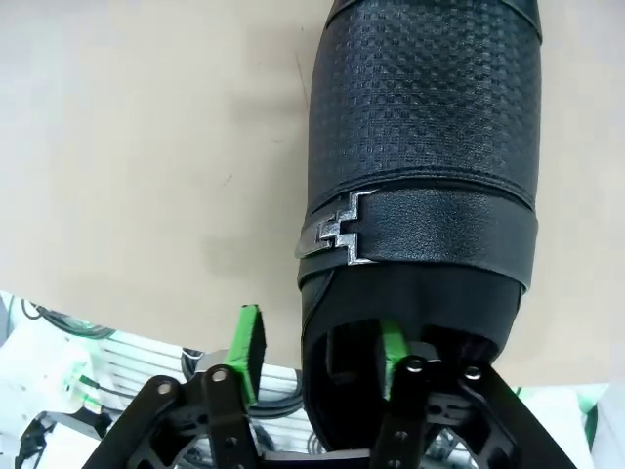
Check: the black shoe @ (425,148) nearer than 7cm to camera? Reply YES or NO.
NO

I need to know if point (104,219) is closer than 40cm to the camera. Reply YES or NO.
YES

Please report the distance between the lens and point (237,103). (in centimeters)
16.1cm

Give the depth of point (302,46) relative to the camera. (in centimeters)
14.5cm

Taking depth into account, what's the distance between the black shoe @ (425,148) and point (602,203)? (in centimeters)
15.1cm

How far away from the viewer does point (309,75) sit? (in centimeters)
15.2cm

Point (259,346) and point (115,105): which of them is farther from the lens?
Point (115,105)

